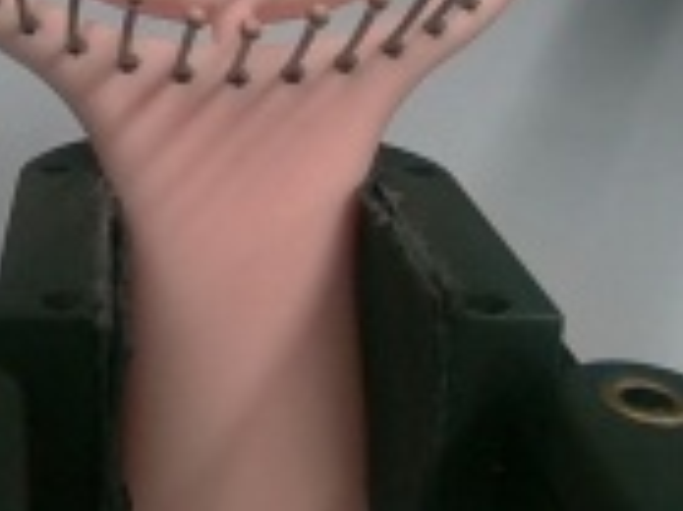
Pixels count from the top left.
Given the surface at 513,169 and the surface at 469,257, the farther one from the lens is the surface at 513,169.
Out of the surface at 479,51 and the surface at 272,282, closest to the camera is the surface at 272,282.
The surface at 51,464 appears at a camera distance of 3.0 inches.
